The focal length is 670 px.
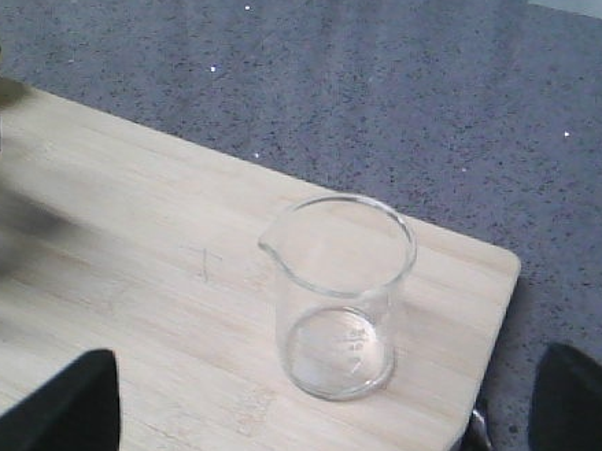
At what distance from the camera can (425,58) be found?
0.482 meters

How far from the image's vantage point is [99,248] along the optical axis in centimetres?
30.2

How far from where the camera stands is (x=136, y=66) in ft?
1.491

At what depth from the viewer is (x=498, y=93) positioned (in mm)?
448

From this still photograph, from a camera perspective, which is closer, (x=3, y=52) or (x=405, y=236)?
(x=405, y=236)

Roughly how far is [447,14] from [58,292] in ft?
1.287

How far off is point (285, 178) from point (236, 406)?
0.437ft

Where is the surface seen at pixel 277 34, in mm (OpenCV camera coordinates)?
(-17, -142, 500)

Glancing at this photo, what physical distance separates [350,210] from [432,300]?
7.0 cm

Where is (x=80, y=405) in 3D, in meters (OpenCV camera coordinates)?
(-0.030, 0.025, 0.096)

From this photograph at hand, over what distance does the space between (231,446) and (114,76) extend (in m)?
0.290

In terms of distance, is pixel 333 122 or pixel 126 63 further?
pixel 126 63

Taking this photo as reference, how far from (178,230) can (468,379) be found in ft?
0.472

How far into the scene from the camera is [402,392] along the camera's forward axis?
0.817 ft

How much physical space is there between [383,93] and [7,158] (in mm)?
229

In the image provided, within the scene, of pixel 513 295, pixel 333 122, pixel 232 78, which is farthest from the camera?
pixel 232 78

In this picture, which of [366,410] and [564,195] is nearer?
[366,410]

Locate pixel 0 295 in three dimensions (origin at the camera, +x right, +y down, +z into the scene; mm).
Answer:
(-121, 28, 280)

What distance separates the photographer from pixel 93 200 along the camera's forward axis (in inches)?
12.79

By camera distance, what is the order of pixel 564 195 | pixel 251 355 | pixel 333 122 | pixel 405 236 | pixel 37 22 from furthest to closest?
pixel 37 22, pixel 333 122, pixel 564 195, pixel 251 355, pixel 405 236

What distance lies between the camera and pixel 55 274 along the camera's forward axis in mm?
289

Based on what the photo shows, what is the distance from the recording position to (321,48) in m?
0.487

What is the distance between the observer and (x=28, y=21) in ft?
1.631
